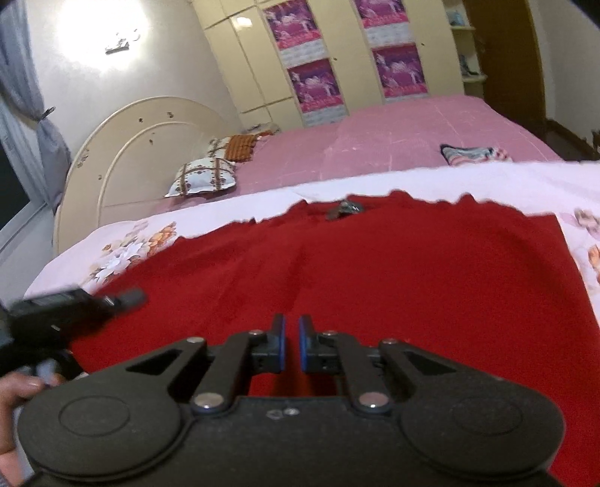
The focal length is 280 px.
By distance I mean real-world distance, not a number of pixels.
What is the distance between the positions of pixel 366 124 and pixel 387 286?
1394 millimetres

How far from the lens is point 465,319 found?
142mm

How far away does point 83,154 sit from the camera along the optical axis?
1.02 meters

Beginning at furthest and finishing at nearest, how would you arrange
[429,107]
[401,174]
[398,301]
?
1. [429,107]
2. [401,174]
3. [398,301]

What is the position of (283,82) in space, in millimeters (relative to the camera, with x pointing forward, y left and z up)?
(2095, 93, 1514)

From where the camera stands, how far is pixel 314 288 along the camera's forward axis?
20.7 centimetres

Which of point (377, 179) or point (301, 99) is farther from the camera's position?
point (301, 99)

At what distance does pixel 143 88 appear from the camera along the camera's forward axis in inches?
54.33

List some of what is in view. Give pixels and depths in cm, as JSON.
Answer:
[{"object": "pink cover", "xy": [394, 142], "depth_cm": 101.0}, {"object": "small dark tag", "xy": [343, 209], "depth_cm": 30.0}, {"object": "floral bedsheet", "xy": [124, 244], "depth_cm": 50.2}]

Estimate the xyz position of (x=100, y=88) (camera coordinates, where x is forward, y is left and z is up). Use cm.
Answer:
(109.4, 111.4, 96.6)

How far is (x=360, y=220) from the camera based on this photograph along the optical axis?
259mm

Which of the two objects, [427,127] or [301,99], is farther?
[301,99]

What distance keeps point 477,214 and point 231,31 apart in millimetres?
2618

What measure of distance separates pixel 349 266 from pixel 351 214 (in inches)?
3.73

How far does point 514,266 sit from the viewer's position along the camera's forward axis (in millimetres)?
148

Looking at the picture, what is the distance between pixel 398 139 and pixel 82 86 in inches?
65.45

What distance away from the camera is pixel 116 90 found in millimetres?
1199

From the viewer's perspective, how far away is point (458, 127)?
0.96m
